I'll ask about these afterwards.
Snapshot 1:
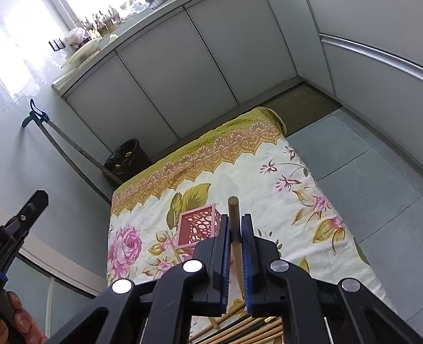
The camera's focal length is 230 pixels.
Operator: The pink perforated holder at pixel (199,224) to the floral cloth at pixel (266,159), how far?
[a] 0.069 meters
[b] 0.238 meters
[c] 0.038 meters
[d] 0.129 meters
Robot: b
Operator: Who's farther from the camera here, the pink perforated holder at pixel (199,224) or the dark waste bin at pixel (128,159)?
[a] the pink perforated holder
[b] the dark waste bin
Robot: b
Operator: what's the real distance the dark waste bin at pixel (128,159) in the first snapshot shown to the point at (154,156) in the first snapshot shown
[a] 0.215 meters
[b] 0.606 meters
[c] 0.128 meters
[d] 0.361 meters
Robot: d
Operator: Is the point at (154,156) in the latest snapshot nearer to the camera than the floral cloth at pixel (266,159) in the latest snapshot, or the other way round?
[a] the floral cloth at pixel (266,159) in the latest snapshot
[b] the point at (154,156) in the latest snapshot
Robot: a
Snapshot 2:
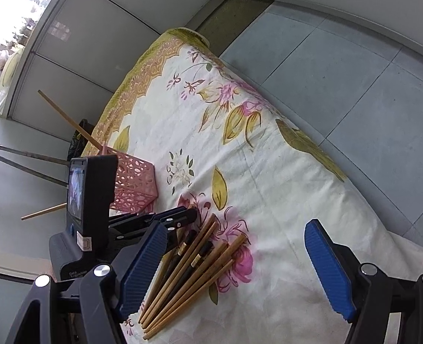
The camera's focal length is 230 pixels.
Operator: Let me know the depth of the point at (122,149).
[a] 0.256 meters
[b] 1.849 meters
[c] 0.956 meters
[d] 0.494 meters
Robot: d
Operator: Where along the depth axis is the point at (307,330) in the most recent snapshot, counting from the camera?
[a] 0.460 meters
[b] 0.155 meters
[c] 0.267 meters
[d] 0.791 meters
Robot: b
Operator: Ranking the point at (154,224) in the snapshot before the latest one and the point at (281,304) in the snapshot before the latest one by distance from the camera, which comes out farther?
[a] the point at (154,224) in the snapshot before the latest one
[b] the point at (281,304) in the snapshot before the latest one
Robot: a
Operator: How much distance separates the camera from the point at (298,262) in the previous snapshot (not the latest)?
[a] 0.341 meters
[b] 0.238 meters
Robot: a
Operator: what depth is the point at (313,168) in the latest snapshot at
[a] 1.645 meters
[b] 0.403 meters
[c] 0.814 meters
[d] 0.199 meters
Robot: d
